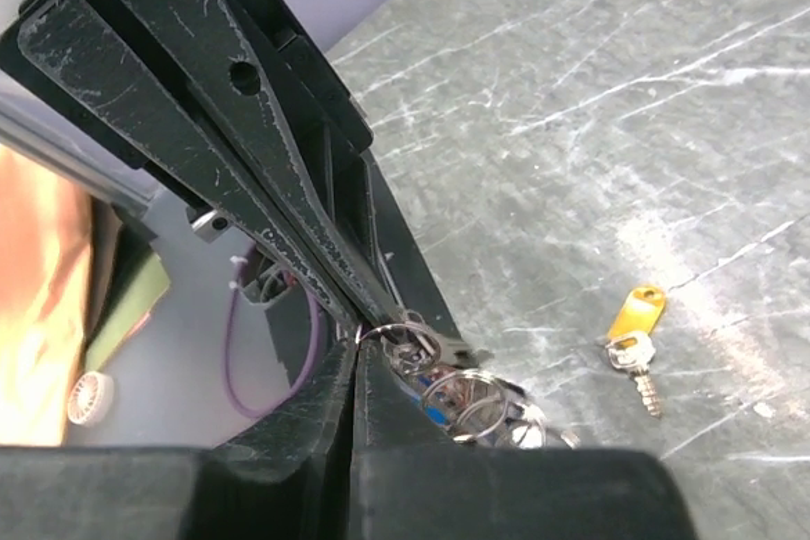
* **the yellow tag L/R of the gripper:** right
* **remaining TCP advance to the yellow tag:** 0.13 m
